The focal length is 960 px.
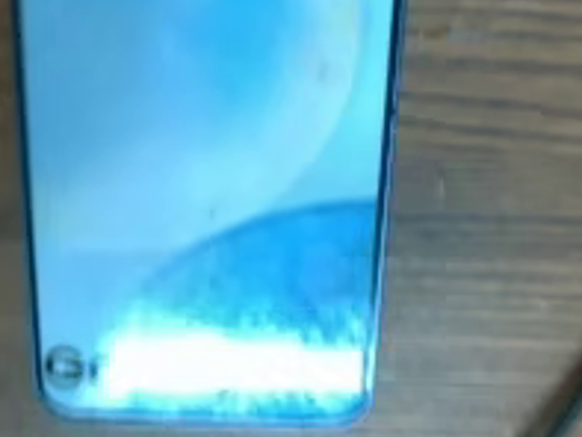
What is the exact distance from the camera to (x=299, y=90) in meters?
0.188

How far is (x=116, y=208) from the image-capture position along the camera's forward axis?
0.199m

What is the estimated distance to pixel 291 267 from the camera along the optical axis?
0.671 feet

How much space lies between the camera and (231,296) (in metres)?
0.207

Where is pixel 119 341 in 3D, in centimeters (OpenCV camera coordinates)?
(-3.6, 2.6, 21.2)

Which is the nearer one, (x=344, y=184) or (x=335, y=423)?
(x=344, y=184)

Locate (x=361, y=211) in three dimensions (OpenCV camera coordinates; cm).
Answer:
(1.5, -0.2, 19.9)

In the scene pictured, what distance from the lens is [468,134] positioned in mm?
202

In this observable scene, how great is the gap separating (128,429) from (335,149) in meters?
0.089

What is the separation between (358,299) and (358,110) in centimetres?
4.3

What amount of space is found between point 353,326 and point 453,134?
47 millimetres

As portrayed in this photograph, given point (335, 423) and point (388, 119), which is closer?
point (388, 119)

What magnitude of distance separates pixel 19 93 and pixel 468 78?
0.296ft

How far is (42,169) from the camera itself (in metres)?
0.196

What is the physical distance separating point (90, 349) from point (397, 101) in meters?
0.085

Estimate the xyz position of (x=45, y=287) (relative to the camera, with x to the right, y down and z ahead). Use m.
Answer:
(-0.051, 0.014, 0.207)

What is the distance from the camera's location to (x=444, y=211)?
21.0cm

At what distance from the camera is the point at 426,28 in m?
0.192

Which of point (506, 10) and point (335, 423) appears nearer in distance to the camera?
point (506, 10)

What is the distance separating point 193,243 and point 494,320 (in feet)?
0.237

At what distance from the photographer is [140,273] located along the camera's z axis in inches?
8.08
